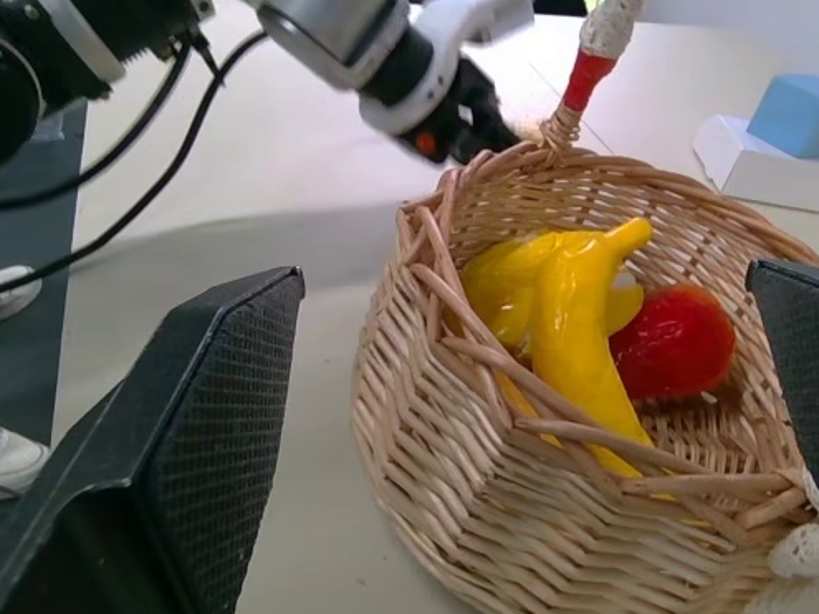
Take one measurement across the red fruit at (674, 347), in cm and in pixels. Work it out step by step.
True size ≈ 4.9 cm
Edge pixels: (659, 288), (686, 395)
Size in the image = √((686 − 659)² + (395 − 288)²) = 110 px
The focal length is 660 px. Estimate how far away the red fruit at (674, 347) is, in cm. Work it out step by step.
Distance from the camera = focal length × true size / size in the image = 660 × 4.9 / 110 = 29.4 cm
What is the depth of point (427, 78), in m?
0.317
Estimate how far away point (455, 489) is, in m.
0.199
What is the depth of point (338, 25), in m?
0.282
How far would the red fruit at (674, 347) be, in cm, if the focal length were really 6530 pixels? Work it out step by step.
Distance from the camera = focal length × true size / size in the image = 6530 × 4.9 / 110 = 290.9 cm
